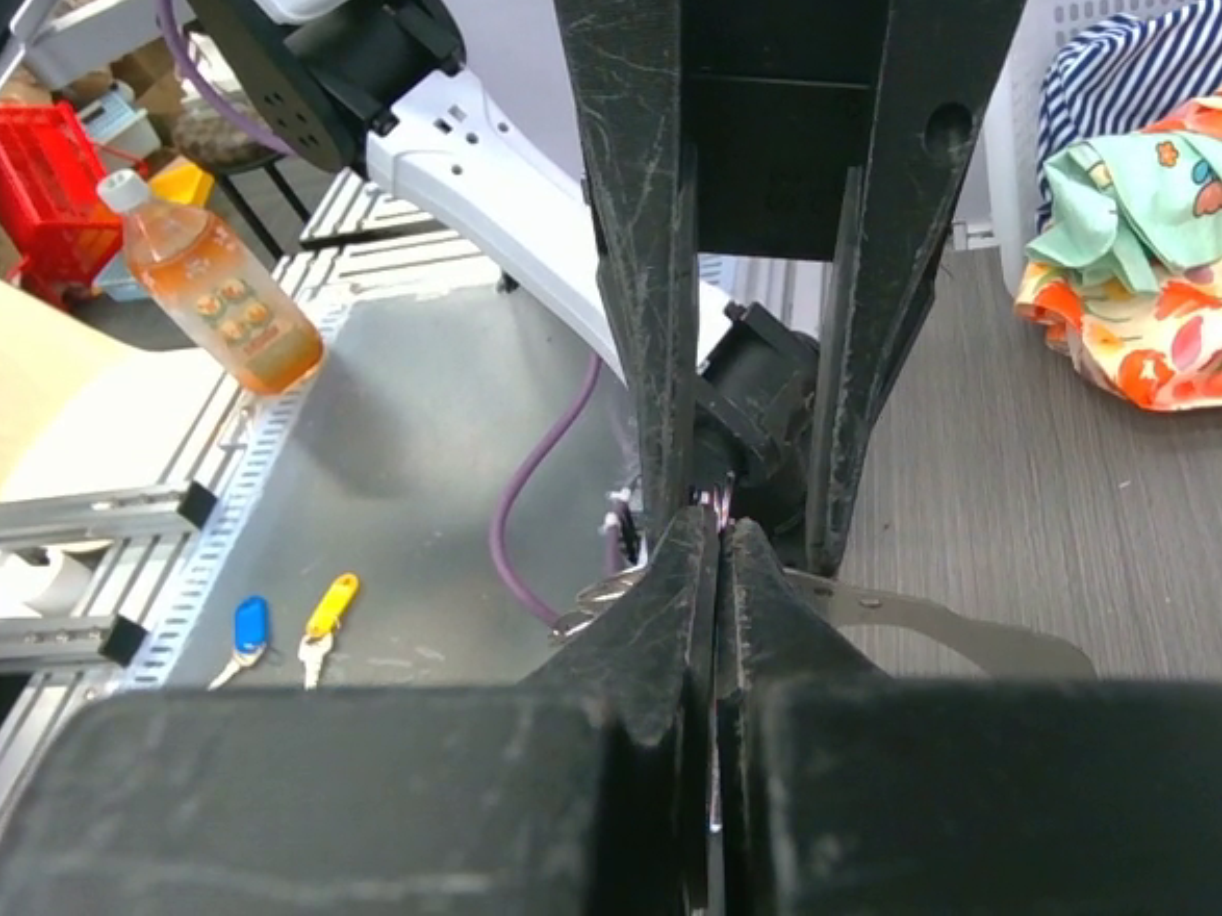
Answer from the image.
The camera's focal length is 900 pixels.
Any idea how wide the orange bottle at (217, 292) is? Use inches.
Probably around 3 in.

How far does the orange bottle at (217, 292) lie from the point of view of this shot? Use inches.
The orange bottle at (217, 292) sits about 27 in away.

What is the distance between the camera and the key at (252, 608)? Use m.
The key at (252, 608) sits about 0.63 m away.

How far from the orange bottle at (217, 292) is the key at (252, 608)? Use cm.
approx 25 cm

